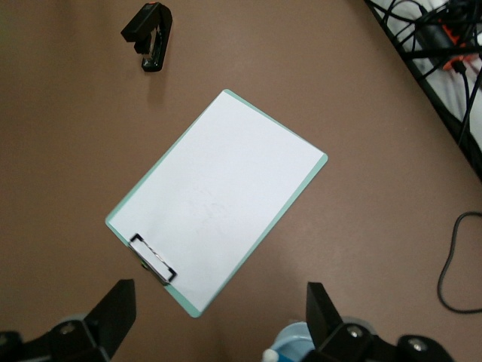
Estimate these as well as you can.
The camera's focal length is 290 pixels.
> What left-right shift would put the TCP in line with the clipboard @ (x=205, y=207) (m)?
0.045 to the left
> From the camera, how far is the clipboard (m)? Digits only.
0.456
